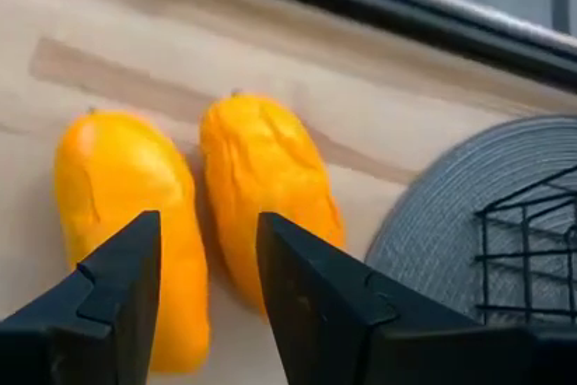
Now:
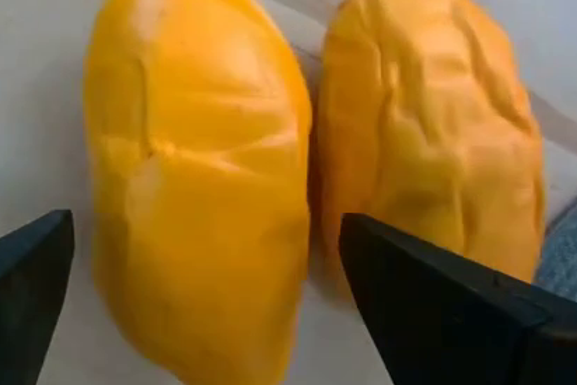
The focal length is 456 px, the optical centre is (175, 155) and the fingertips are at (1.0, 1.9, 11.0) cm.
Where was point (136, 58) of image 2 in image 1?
[83, 168]
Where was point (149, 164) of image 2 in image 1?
[98, 226]
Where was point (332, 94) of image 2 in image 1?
[209, 167]
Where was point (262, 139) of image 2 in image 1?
[163, 200]
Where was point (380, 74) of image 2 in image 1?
[227, 152]
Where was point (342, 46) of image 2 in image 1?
[207, 139]
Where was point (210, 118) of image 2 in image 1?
[130, 194]
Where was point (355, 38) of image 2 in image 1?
[211, 133]
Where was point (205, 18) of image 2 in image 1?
[118, 139]
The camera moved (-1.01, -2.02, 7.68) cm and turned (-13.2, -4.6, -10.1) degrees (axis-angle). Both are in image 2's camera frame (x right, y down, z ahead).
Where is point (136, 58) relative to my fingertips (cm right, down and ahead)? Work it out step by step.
Same point in image 1: (83, 168)
Lens distortion: small, but the shift is too small to rely on once the turn is undone
Depth ≈ 10.2 cm
Right of the camera = (x - centre x) · depth / focal length = (136 - 175) · 10.2 / 456 = -0.9 cm
Down from the camera = (y - centre y) · depth / focal length = (58 - 155) · 10.2 / 456 = -2.2 cm
From the fingertips = (right, down, depth) - fingertips = (-0.9, -2.2, 10.2) - (1.0, 1.9, 11.0) = (-1.9, -4.1, -0.8) cm
Is that point where the fingertips would close? no
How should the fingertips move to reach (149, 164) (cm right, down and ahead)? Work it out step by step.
Same point in image 1: (98, 226)
Lens distortion: small
Without the rotation = (98, 226) rotated by (13.2, 4.6, 10.1) degrees = (134, 109)
Disparity in y = 109 - 164 = -55 px
Pixels from centre = 109 - 155 = -46 px
Depth = (focal length · move down - pixels from centre · move ahead) / disparity = (456 · (-2.02) - (-46) · 7.68) / (-55) = (-921.12 - (-353.28)) / (-55) = -567.84 / (-55) = 10.3 cm
Right of the camera = (x - centre x) · depth / focal length = (149 - 175) · 10.3 / 456 = -0.6 cm
Down from the camera = (y - centre y) · depth / focal length = (164 - 155) · 10.3 / 456 = 0.2 cm
From the fingertips = (right, down, depth) - fingertips = (-0.6, 0.2, 10.3) - (1.0, 1.9, 11.0) = (-1.6, -1.7, -0.7) cm
Is that point where the fingertips would close? no
